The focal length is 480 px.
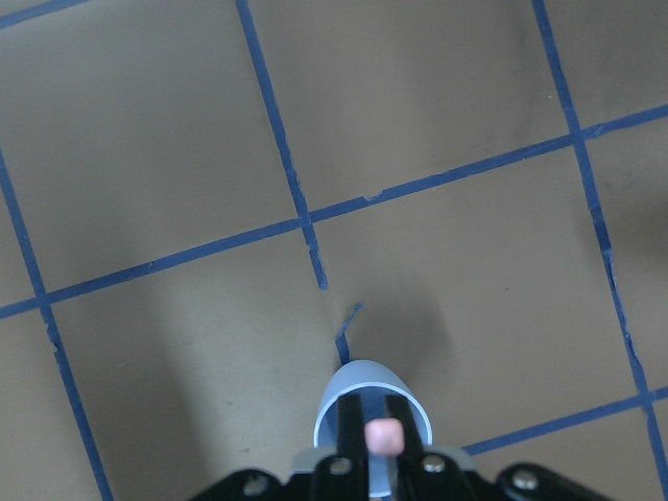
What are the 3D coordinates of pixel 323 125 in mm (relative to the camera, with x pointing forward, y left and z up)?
(415, 15, 105)

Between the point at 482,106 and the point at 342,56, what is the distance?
0.13 m

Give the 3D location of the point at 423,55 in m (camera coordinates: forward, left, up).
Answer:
(0.413, -0.071, 0.164)

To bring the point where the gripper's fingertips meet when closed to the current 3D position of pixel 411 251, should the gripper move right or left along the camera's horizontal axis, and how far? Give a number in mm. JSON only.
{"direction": "right", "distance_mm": 52}

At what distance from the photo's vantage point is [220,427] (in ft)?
1.40

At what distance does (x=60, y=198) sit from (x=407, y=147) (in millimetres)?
305

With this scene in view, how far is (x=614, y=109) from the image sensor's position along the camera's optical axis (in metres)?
0.41

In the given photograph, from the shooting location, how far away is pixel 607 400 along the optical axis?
42.6cm

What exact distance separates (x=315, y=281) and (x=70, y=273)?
21.5 centimetres

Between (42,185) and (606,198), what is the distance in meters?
0.49

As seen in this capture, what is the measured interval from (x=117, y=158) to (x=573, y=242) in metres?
0.40

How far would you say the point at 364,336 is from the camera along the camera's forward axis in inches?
16.68

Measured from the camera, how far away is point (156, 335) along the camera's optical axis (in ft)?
1.39

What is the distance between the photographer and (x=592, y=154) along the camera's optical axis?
16.40 inches

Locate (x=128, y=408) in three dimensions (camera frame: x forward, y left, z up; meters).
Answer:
(0.427, 0.187, -0.143)

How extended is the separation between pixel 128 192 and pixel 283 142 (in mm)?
141

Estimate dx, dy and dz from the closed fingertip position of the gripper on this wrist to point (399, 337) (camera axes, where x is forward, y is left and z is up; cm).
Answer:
(26.4, -4.1, -1.9)

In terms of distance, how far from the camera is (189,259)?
42.1 centimetres

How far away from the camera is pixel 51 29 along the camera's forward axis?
41.1 cm

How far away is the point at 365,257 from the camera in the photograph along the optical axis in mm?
421

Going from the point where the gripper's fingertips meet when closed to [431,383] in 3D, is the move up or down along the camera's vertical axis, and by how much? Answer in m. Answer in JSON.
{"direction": "down", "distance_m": 0.060}

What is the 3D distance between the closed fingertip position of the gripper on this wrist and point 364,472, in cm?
4.8
